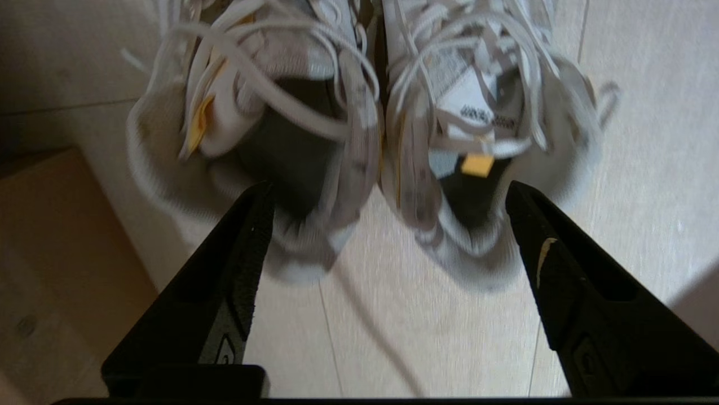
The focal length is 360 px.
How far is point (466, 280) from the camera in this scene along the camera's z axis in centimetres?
17.6

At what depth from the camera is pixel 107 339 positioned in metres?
0.269

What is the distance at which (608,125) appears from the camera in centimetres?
25.0

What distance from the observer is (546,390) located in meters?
0.381

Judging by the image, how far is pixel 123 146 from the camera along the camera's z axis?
0.263 m

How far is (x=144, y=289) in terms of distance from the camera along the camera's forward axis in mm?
315

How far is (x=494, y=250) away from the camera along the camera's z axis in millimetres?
178

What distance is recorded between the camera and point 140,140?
136 mm

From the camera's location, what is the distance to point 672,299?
0.324 m
